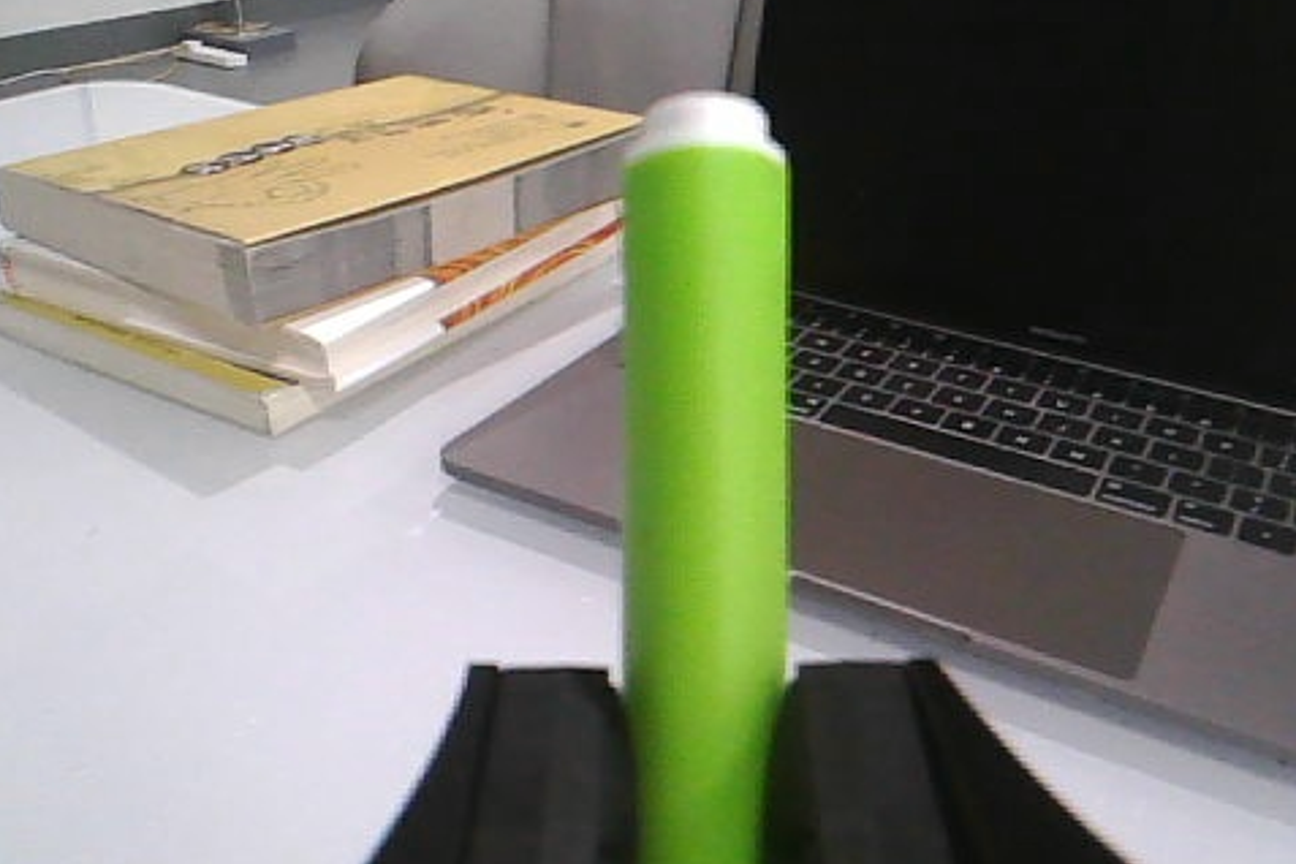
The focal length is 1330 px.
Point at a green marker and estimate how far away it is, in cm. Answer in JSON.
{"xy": [705, 183], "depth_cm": 10.9}
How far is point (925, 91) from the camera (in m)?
0.537
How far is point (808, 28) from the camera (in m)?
0.552
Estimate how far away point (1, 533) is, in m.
0.396
